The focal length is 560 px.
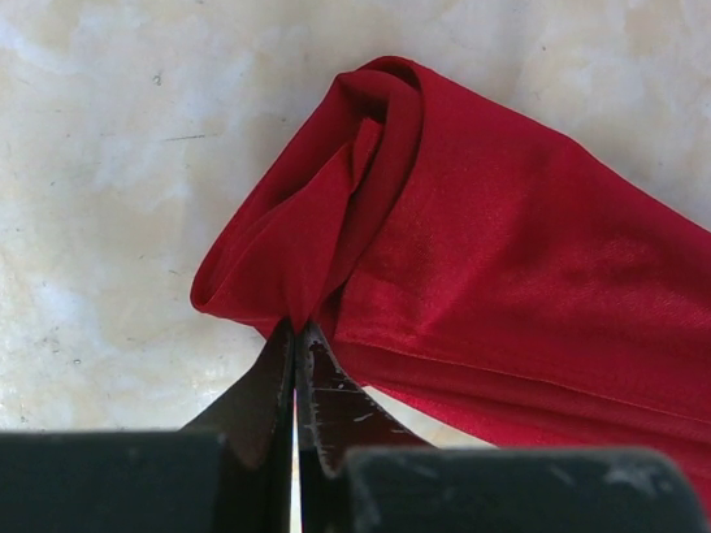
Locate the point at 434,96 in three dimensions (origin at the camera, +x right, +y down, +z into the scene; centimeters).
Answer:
(2.0, -4.4, 14.9)

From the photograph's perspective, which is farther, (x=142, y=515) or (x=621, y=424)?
(x=621, y=424)

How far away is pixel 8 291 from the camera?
14.0cm

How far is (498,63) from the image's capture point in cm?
16.2

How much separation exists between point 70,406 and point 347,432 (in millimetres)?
112

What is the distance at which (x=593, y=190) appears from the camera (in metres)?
0.170

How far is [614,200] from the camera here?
0.568 feet

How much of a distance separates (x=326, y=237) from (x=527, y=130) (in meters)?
0.066

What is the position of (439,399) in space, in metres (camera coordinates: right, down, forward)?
(0.026, 0.041, 0.179)

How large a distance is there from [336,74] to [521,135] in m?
0.055

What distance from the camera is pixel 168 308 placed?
0.154m

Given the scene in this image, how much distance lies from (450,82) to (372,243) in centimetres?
4.8

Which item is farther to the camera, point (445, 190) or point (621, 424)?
point (621, 424)

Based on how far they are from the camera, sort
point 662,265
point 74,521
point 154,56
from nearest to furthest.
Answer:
1. point 74,521
2. point 154,56
3. point 662,265

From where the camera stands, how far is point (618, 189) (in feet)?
0.571

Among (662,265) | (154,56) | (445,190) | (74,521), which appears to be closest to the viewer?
(74,521)

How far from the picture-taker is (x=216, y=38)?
0.139 m

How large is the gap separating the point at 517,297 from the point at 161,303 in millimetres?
105

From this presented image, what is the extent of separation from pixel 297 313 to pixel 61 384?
2.83 inches

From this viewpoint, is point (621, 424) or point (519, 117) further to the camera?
point (621, 424)

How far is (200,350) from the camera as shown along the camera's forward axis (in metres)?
0.160

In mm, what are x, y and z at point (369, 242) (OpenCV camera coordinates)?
(3, -7, 155)

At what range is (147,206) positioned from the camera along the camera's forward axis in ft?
0.475
